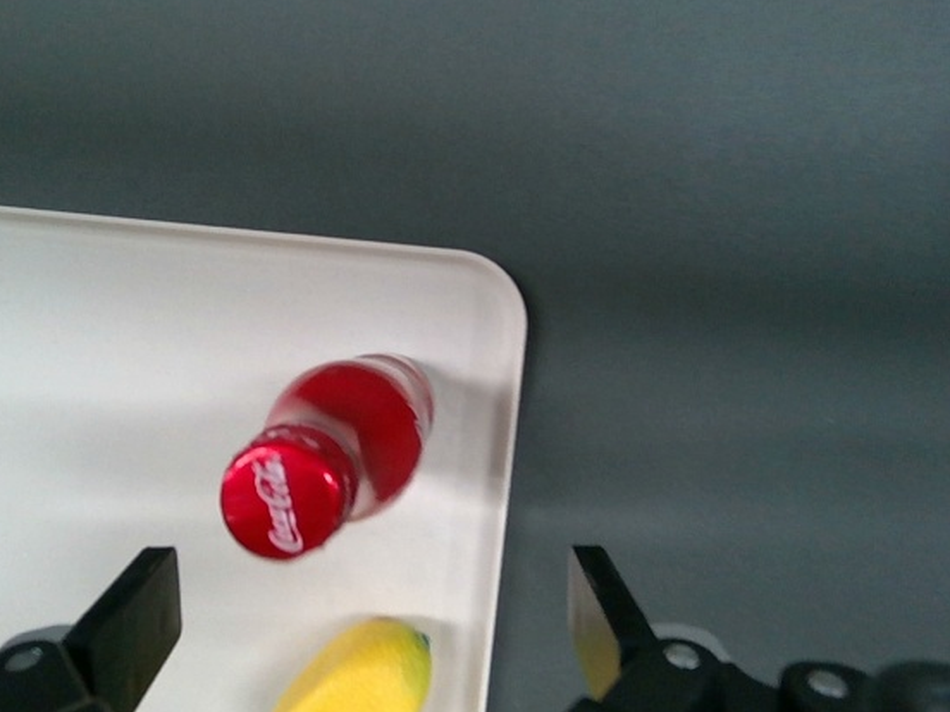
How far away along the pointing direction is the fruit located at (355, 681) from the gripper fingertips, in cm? 11.1 centimetres
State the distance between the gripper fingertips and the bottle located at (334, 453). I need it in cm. 2.6 centimetres
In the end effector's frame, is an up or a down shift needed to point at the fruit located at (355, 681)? down
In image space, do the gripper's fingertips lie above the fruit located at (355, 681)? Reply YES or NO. YES
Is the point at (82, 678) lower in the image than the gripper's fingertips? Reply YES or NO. YES
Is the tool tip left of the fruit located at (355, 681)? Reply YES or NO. NO
